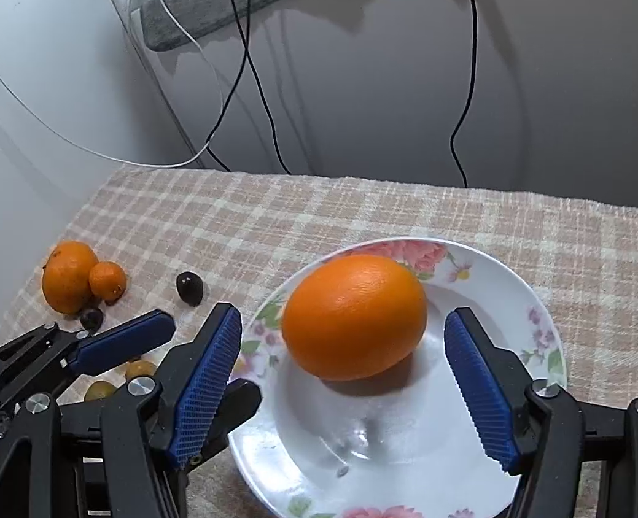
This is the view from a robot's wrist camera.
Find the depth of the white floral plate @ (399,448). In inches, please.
7.0 in
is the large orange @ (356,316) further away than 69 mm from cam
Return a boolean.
true
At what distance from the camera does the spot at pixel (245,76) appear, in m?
0.463 m
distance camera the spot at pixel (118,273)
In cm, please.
32.0 cm
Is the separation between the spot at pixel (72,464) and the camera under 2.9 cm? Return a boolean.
false
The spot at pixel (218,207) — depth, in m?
0.359 m
